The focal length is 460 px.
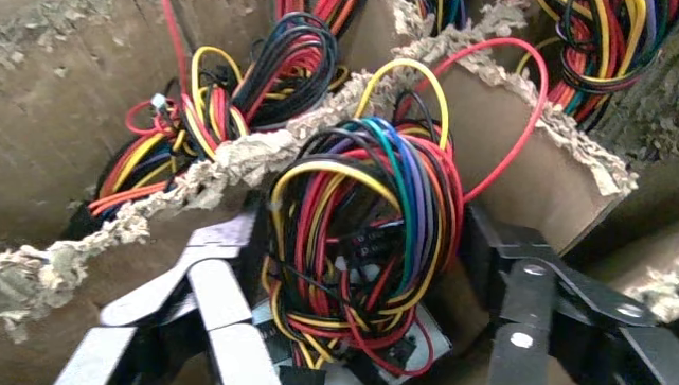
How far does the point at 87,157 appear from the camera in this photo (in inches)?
8.52

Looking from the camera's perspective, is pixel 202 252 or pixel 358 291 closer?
pixel 202 252

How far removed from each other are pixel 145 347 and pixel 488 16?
15.4 centimetres

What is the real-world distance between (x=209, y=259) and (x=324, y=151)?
0.053 m

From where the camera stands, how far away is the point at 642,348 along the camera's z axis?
3.36 inches

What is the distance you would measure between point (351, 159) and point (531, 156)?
0.189 feet

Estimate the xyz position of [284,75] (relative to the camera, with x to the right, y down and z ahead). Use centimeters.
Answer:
(-2.1, -4.4, 17.5)

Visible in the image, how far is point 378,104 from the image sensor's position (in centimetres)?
16.4

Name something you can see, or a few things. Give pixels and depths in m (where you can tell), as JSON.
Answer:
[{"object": "ragged cardboard divider", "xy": [229, 161], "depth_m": 0.143}, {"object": "wires", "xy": [361, 240]}]

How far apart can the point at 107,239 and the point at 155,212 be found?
15mm

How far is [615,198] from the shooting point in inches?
5.17

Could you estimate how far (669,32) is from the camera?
0.130 m

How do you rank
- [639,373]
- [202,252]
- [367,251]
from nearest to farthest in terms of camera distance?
[639,373]
[202,252]
[367,251]

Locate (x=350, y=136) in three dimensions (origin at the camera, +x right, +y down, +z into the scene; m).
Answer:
(0.003, -0.018, 0.146)

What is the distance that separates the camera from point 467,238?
0.476 ft

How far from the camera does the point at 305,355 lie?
0.173m

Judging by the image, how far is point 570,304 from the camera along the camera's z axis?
104mm

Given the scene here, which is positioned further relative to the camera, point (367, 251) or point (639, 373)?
point (367, 251)
